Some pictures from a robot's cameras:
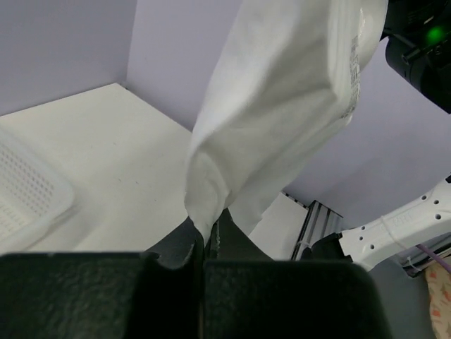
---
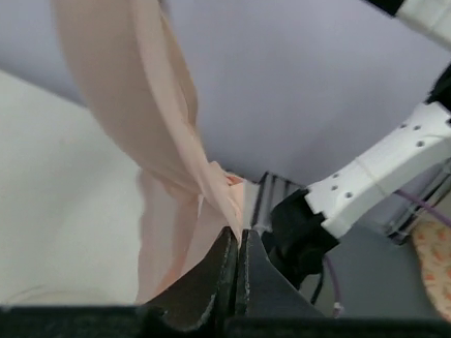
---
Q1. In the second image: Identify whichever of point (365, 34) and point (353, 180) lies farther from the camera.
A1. Point (365, 34)

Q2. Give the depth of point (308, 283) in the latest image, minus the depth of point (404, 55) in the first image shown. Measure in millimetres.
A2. 371 millimeters

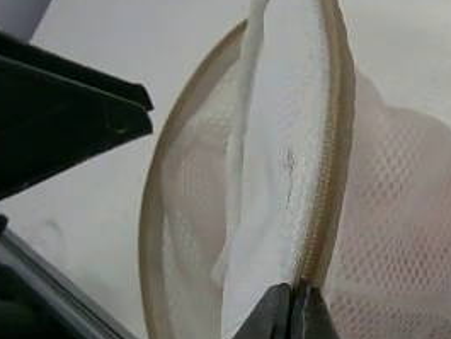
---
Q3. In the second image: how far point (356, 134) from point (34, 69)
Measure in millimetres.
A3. 630 millimeters

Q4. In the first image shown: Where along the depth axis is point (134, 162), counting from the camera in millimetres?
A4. 653 millimeters

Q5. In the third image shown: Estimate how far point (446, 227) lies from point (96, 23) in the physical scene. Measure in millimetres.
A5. 498 millimeters

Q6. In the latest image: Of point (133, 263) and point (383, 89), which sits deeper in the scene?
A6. Point (133, 263)

